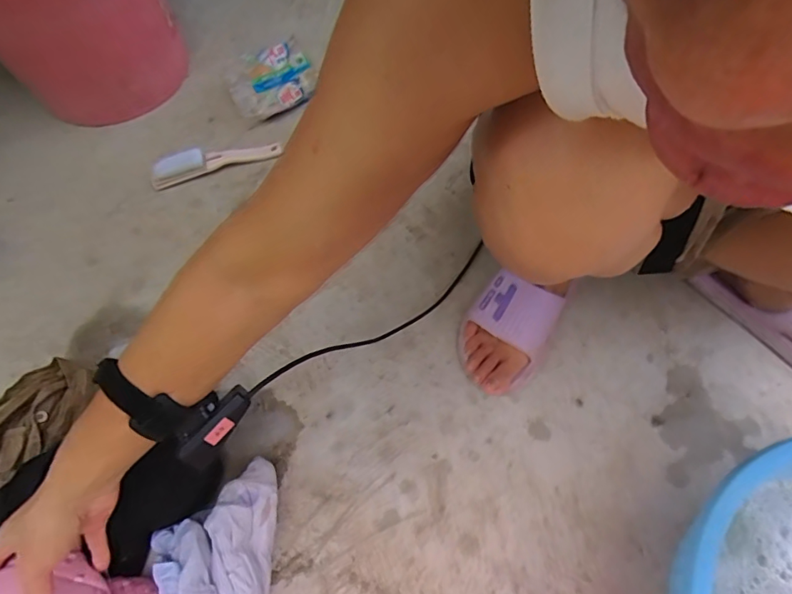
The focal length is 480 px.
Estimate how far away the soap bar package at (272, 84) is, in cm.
85.2
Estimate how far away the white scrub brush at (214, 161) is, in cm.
78.5
